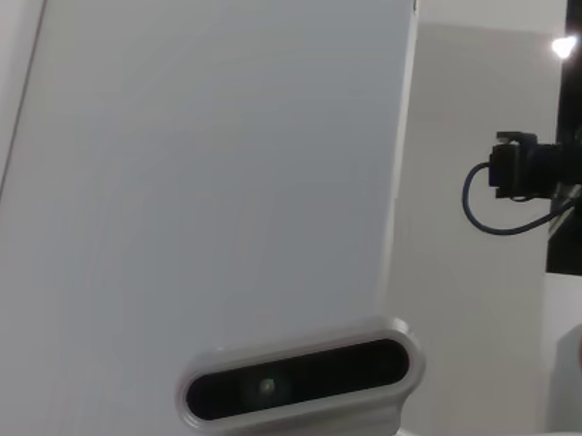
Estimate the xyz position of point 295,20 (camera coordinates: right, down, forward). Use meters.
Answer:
(0.004, -0.206, 0.917)

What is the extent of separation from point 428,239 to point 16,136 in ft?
3.097

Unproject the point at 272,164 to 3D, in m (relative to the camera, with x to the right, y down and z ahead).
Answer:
(-0.019, -0.053, 0.871)

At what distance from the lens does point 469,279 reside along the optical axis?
163.8 cm

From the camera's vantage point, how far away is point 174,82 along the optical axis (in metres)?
0.902

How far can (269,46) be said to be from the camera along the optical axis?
0.910 meters

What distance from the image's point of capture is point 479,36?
179.5cm

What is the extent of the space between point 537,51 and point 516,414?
0.741m

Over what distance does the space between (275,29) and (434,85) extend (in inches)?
35.03

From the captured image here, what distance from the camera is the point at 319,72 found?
899 millimetres

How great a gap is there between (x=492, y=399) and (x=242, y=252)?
2.964 feet

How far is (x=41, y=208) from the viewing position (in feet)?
2.842

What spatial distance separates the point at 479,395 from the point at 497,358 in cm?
7.8

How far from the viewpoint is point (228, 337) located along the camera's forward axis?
0.820m

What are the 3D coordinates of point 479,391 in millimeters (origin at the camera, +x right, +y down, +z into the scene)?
(349, 322, 1585)

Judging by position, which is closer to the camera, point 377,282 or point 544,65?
point 377,282

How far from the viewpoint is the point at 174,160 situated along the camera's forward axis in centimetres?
87.7

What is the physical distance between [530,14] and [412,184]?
0.461 m

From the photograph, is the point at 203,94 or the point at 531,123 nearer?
the point at 203,94

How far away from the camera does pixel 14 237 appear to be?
0.858 m

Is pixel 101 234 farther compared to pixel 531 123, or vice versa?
pixel 531 123
